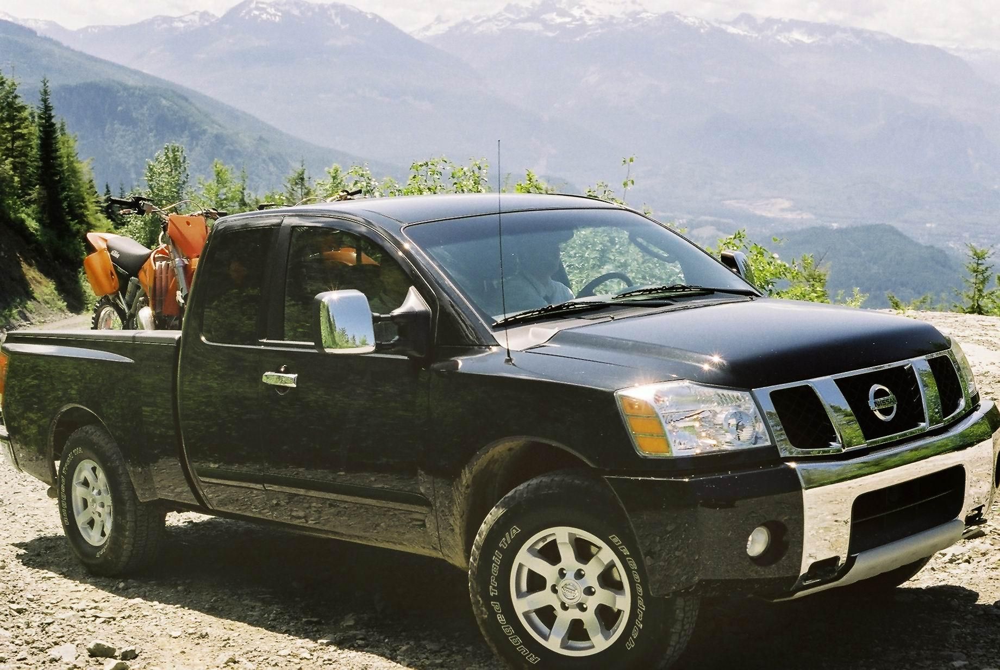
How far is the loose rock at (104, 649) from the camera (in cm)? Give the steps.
Edge pixels: (87, 647), (117, 650)
Physical span ~ 13.1 cm
Span in pixels = sqrt((117 - 87)**2 + (650 - 647)**2) = 30 px
Focal length ~ 1160 px
Distance from the camera = focal length * physical span / span in pixels = 1160 * 13.1 / 30 = 506.5 cm
